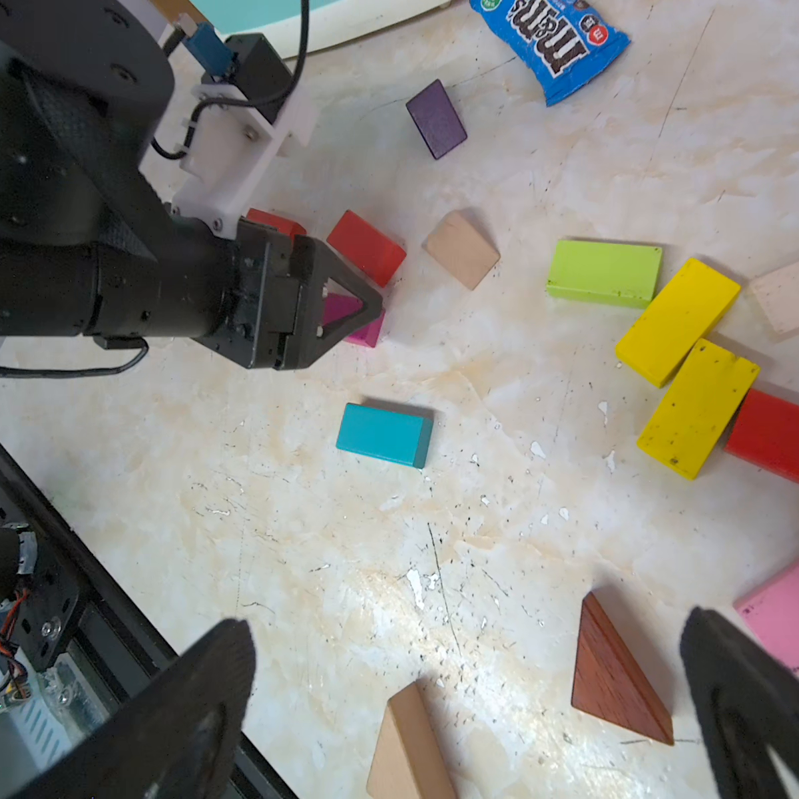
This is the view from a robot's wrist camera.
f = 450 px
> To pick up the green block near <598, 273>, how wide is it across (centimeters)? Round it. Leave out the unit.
3
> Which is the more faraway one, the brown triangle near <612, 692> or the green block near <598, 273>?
green block
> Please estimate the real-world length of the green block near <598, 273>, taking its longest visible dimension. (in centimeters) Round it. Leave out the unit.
6
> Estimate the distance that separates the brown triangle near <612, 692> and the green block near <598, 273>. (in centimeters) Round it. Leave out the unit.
19
